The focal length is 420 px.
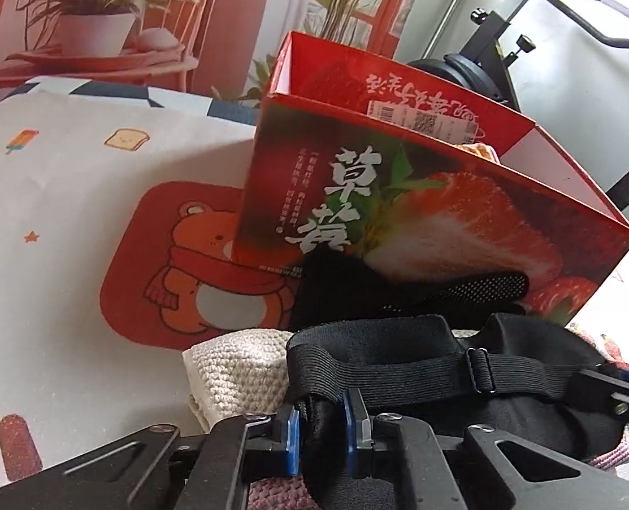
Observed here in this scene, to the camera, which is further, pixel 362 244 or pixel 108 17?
pixel 108 17

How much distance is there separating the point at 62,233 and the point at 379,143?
232mm

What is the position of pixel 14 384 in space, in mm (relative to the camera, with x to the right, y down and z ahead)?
(-166, 66, 181)

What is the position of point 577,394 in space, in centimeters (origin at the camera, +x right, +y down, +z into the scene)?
(14.3, 7.2, 18.8)

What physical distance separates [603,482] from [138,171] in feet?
1.28

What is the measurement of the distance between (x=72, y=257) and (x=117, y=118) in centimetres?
23.7

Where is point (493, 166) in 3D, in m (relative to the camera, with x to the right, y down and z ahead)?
(0.111, -0.057, 0.245)

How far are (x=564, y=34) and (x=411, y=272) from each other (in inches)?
51.15

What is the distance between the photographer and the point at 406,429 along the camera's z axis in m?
0.10

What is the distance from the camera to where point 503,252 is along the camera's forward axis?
0.29 meters

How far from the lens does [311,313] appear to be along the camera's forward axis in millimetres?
262

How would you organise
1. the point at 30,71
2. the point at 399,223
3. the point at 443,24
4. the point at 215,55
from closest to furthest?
the point at 399,223 → the point at 30,71 → the point at 215,55 → the point at 443,24

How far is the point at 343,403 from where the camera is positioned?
136 millimetres

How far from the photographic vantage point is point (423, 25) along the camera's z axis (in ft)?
4.47

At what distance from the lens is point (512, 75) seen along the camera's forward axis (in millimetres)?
1272

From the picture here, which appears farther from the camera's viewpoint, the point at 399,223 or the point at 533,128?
the point at 533,128

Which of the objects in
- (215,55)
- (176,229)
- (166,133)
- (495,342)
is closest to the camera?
(495,342)

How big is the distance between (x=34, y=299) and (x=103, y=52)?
621 mm

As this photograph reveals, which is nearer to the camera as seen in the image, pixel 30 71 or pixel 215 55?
pixel 30 71

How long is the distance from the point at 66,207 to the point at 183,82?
0.59 metres

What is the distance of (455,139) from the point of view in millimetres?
464

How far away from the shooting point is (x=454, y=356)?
6.73 inches

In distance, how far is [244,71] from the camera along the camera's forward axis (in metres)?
0.85
